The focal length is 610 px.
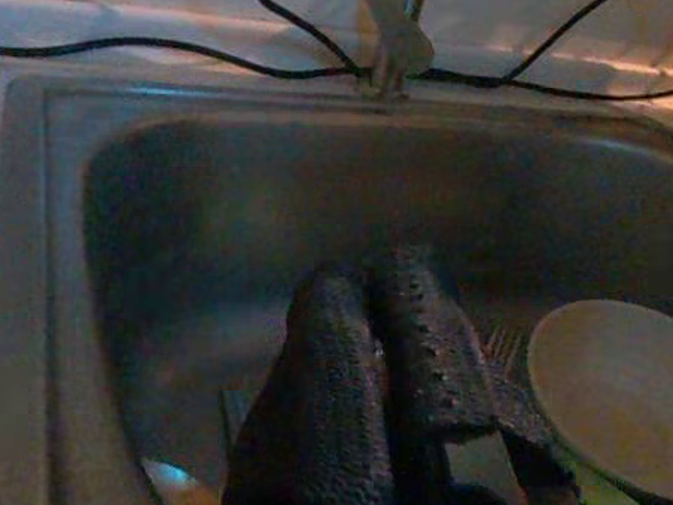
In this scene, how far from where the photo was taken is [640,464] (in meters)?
0.410

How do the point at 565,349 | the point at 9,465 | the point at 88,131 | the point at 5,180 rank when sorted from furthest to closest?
the point at 565,349, the point at 88,131, the point at 5,180, the point at 9,465

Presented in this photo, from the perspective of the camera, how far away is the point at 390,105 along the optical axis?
442 millimetres

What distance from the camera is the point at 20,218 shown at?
0.217 metres

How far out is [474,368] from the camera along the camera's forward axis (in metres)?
0.068

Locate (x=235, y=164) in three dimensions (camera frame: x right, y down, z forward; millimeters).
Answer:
(-65, -56, 383)

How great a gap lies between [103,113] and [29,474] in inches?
9.60

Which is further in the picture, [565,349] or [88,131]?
[565,349]

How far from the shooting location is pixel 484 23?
533mm

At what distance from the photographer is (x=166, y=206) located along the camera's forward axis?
0.356m

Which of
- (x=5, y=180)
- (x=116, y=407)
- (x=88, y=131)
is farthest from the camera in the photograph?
(x=88, y=131)

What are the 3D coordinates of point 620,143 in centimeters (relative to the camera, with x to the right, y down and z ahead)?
(23.3, -9.0, 49.9)

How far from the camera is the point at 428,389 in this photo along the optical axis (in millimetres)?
65

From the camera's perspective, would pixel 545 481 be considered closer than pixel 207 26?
Yes

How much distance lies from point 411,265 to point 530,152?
0.427 m

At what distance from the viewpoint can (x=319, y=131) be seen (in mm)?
404

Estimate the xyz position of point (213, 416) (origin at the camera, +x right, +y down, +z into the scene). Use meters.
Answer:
(-0.078, 0.103, 0.377)

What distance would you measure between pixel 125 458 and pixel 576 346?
414mm

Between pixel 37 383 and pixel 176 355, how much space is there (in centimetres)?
24.4

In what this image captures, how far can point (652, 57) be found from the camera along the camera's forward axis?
0.632 metres

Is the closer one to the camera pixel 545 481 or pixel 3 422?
pixel 545 481

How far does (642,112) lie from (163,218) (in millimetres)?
491

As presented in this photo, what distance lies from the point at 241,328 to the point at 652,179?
0.352 meters
